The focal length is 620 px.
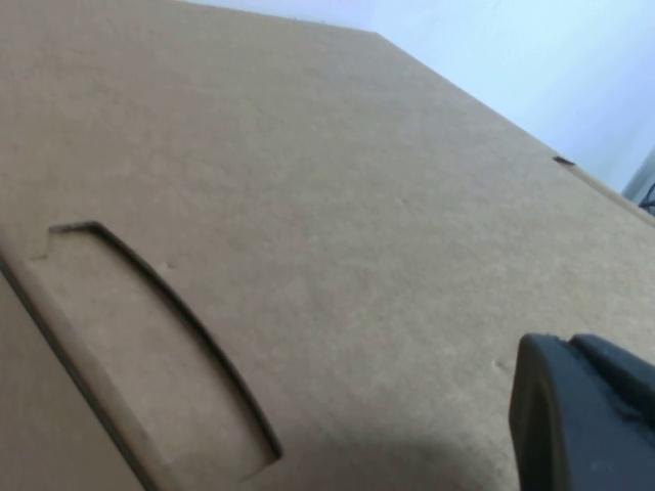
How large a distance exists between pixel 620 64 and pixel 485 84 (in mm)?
271

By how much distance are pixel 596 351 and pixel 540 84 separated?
0.658m

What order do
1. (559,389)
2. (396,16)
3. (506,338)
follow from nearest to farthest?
(559,389) < (506,338) < (396,16)

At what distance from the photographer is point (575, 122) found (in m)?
0.801

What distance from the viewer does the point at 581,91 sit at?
765 millimetres

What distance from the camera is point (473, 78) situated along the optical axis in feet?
2.013

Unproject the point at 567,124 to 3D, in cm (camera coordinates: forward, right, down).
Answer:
(79.0, 31.2, -16.4)

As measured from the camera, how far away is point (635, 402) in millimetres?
88

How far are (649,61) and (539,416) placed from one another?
89.7 cm

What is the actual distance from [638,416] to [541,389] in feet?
0.043

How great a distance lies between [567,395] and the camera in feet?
0.291

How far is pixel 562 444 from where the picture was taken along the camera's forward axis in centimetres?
7.5

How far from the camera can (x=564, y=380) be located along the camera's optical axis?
0.307 ft

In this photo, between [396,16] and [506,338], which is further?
[396,16]

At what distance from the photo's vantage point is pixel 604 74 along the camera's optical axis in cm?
77.4

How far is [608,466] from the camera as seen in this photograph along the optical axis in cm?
6.9

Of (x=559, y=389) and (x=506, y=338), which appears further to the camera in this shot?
(x=506, y=338)

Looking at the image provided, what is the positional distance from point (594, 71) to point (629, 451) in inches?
30.73

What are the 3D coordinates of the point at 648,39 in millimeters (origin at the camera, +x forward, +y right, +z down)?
(796, 417, -274)

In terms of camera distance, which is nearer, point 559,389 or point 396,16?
point 559,389

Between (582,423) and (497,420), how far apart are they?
0.059 m

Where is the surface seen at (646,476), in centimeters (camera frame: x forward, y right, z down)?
(6.7, 3.5, 2.4)

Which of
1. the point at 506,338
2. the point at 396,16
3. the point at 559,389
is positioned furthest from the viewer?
the point at 396,16
